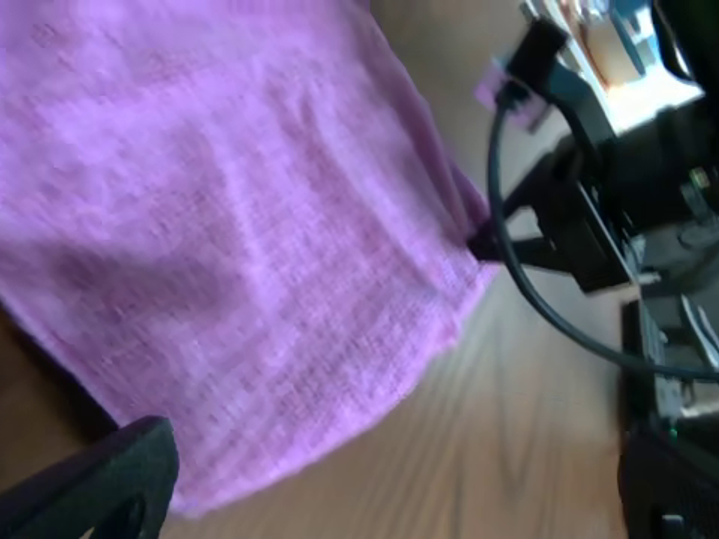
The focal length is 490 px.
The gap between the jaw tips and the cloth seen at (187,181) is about 127 millimetres.
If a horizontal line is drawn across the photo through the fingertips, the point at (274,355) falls above it.
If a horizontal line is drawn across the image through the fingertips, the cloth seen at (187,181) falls above it.
